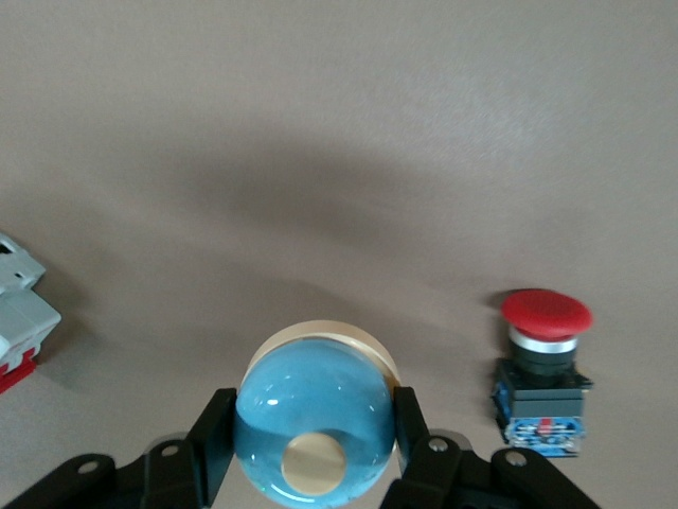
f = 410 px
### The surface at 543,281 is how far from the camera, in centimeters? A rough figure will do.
20 centimeters

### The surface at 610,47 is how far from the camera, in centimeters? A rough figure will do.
17 centimeters

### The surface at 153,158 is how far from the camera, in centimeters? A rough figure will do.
20 centimeters

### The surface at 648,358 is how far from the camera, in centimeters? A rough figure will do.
21 centimeters

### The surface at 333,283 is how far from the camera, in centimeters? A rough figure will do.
21 centimeters

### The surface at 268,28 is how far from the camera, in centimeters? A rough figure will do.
18 centimeters

